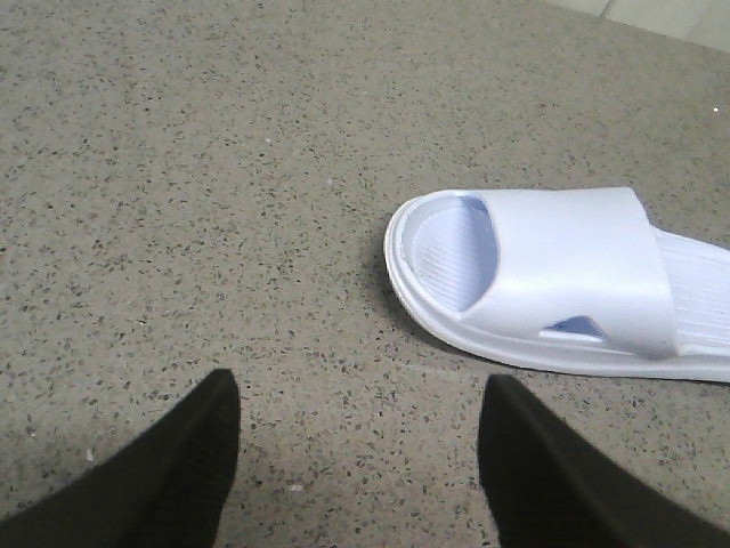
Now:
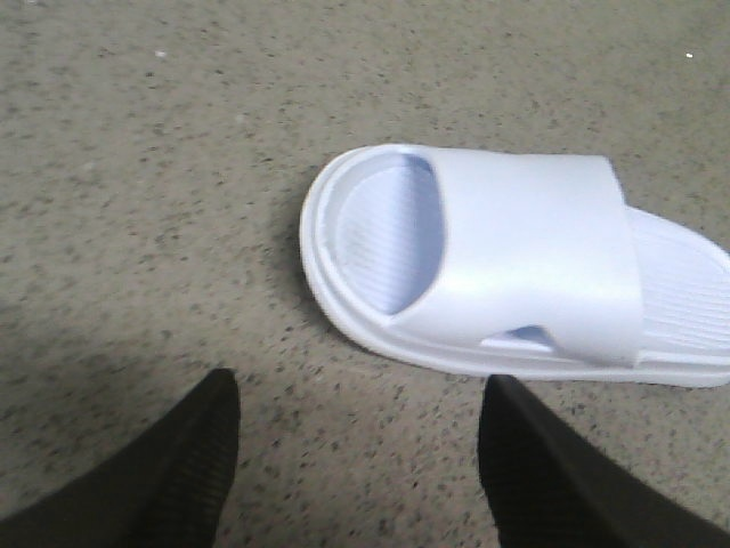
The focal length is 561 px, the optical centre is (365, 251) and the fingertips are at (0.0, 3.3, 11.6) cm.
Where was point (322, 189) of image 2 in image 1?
[398, 222]
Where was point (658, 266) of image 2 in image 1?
[700, 281]
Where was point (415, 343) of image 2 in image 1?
[485, 335]
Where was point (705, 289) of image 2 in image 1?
out of view
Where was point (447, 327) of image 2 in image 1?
[508, 318]
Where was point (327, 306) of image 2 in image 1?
[410, 306]
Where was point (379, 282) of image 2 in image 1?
[448, 290]
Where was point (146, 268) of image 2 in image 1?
[273, 287]
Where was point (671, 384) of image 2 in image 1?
[725, 381]
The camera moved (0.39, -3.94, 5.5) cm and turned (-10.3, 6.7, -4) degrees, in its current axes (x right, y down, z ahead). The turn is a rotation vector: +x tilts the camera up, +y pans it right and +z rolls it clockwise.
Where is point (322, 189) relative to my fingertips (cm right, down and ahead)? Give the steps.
Match in image 1: (398, 222)
Lens distortion: small
Without the rotation = (398, 222) rotated by (10.3, -6.7, 4) degrees = (338, 119)
Disparity in y = 119 - 189 = -70 px
Pixels from centre = 119 - 251 = -132 px
Depth = (focal length · move down - pixels from centre · move ahead) / disparity = (561 · (-3.94) - (-132) · 5.5) / (-70) = (-2210.34 - (-726)) / (-70) = -1484.34 / (-70) = 21.2 cm
Right of the camera = (x - centre x) · depth / focal length = (322 - 365) · 21.2 / 561 = -1.6 cm
Down from the camera = (y - centre y) · depth / focal length = (189 - 251) · 21.2 / 561 = -2.3 cm
Offset = (right, down, depth) - fingertips = (-1.6, -2.3, 21.2) - (0.0, 3.3, 11.6) = (-1.6, -5.6, 9.6) cm
Between the fingers? no
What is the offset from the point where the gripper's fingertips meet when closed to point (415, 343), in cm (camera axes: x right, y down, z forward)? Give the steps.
Match in image 1: (485, 335)
Lens distortion: small
Without the rotation = (485, 335) rotated by (10.3, -6.7, 4) degrees = (414, 239)
Disparity in y = 239 - 343 = -104 px
Pixels from centre = 239 - 251 = -12 px
Depth = (focal length · move down - pixels from centre · move ahead) / disparity = (561 · (-3.94) - (-12) · 5.5) / (-104) = (-2210.34 - (-66)) / (-104) = -2144.34 / (-104) = 20.6 cm
Right of the camera = (x - centre x) · depth / focal length = (415 - 365) · 20.6 / 561 = 1.8 cm
Down from the camera = (y - centre y) · depth / focal length = (343 - 251) · 20.6 / 561 = 3.4 cm
Offset = (right, down, depth) - fingertips = (1.8, 3.4, 20.6) - (0.0, 3.3, 11.6) = (1.8, 0.1, 9.0) cm
Between the fingers? no
